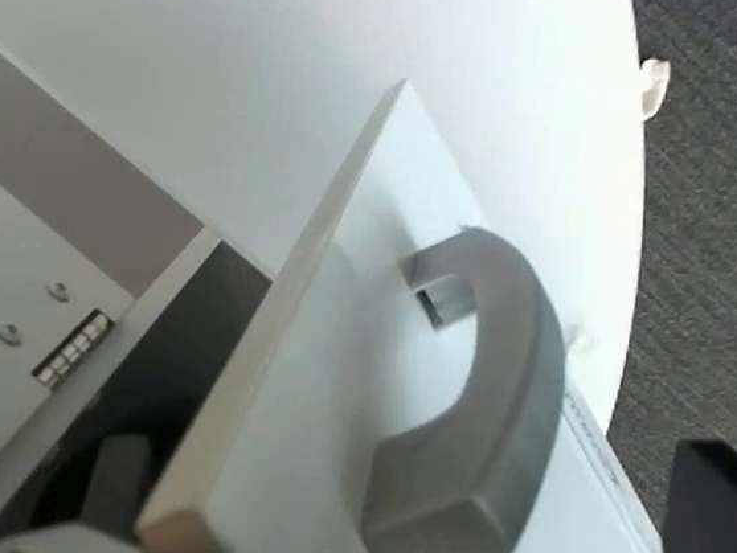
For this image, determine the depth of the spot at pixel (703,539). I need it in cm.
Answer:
approx. 15.6 cm
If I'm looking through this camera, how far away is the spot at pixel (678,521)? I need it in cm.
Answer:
approx. 16.5 cm
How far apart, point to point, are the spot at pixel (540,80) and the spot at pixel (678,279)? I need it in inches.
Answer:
approx. 32.8 in
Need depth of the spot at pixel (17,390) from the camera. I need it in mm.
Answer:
approx. 224 mm
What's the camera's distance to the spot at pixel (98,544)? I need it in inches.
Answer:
approx. 4.5 in
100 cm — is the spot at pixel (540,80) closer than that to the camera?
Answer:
yep
